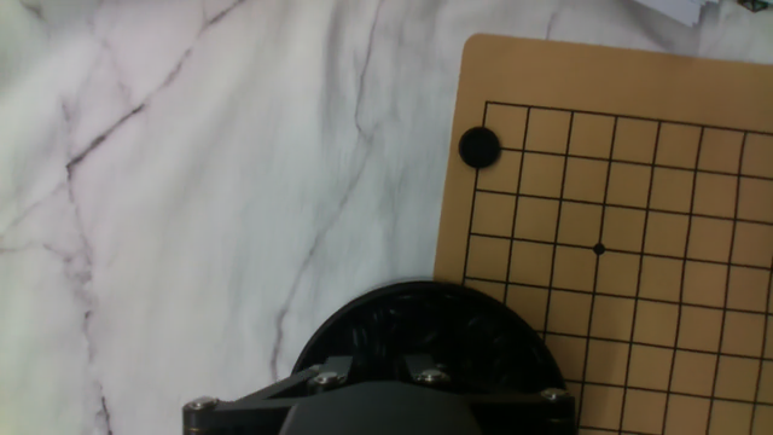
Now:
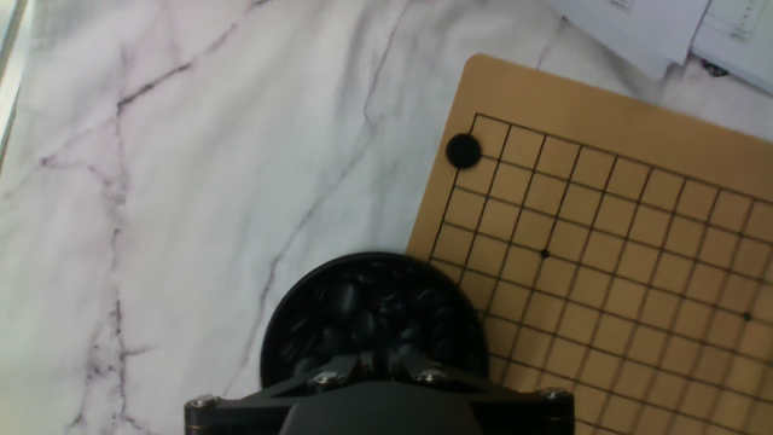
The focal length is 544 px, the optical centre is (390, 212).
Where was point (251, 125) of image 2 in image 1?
[227, 161]
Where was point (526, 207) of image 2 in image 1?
[565, 199]
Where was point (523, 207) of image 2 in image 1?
[562, 199]
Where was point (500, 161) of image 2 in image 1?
[525, 151]
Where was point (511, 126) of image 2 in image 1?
[530, 109]
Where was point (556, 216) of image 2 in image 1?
[603, 203]
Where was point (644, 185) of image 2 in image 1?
[698, 149]
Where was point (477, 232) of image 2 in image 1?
[514, 238]
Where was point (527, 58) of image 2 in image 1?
[533, 27]
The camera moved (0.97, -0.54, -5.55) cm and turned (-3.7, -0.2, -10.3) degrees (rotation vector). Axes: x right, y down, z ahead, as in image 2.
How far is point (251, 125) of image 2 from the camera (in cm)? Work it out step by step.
In image 1: (227, 161)
Lens distortion: small
With the camera's turn undone = (227, 161) rotated by (3.7, 0.2, 10.3) degrees = (242, 97)
Shift in y = 97 - 125 = -28 px
Pixels from centre = 97 - 212 = -115 px
Depth = (focal length * move down - pixels from centre * move ahead) / shift = (544 * (-0.54) - (-115) * (-5.55)) / (-28) = (-293.76 - 638.25) / (-28) = -932.01 / (-28) = 33.3 cm
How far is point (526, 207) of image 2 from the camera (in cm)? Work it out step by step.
In image 1: (565, 199)
Lens distortion: small
With the camera's turn undone = (565, 199) rotated by (3.7, 0.2, 10.3) degrees = (570, 196)
Shift in x = 570 - 526 = 44 px
Pixels from centre = 570 - 390 = 180 px
Depth = (focal length * move right - pixels from centre * move ahead) / shift = (544 * 0.97 - 180 * (-5.55)) / 44 = (527.68 - (-999)) / 44 = 1526.68 / 44 = 34.7 cm
